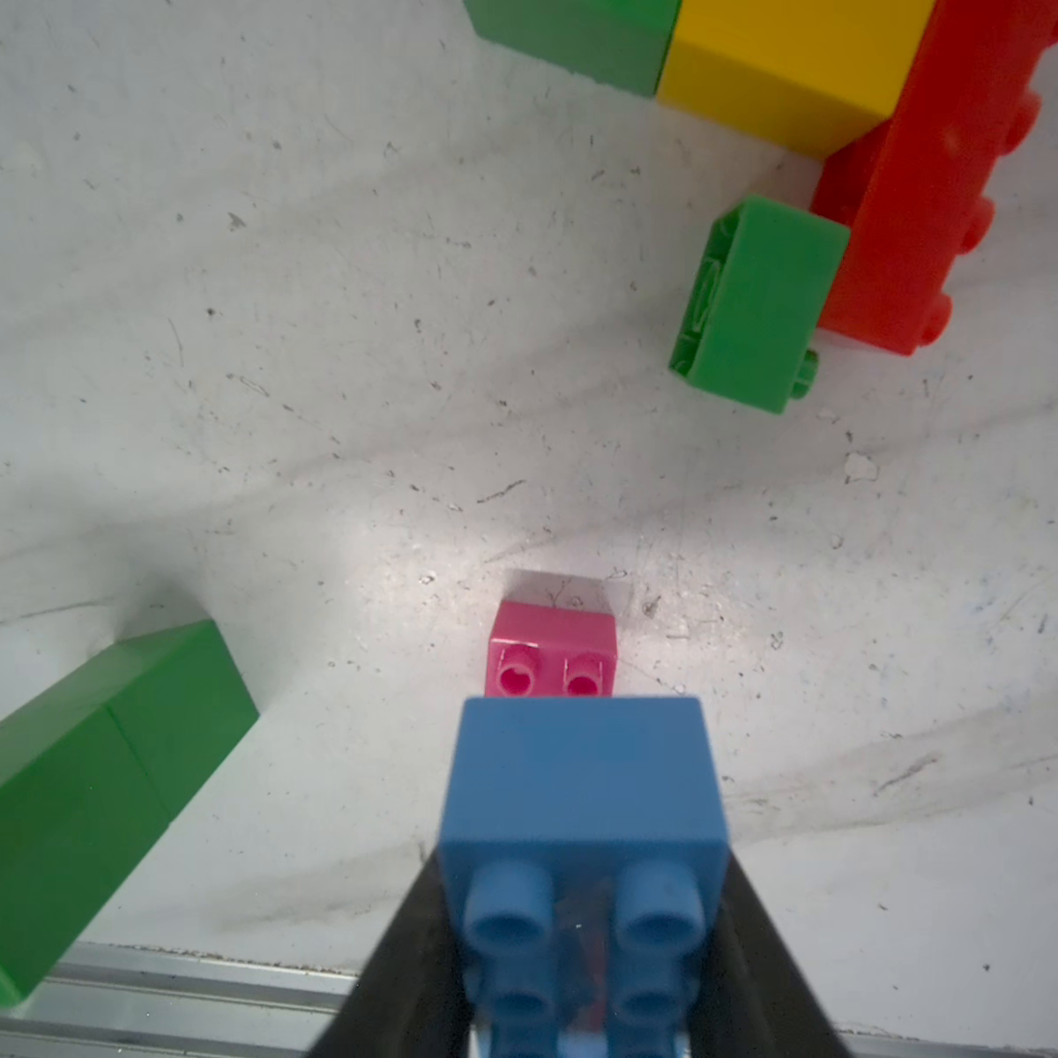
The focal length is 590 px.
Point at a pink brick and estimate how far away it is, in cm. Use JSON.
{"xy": [551, 648], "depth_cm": 14.1}
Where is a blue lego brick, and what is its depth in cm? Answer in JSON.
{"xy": [581, 843], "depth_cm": 6.8}
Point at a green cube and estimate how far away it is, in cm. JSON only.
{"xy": [745, 358], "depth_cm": 11.0}
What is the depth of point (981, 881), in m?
0.18
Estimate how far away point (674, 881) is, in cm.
6.8
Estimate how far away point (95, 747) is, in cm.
12.4
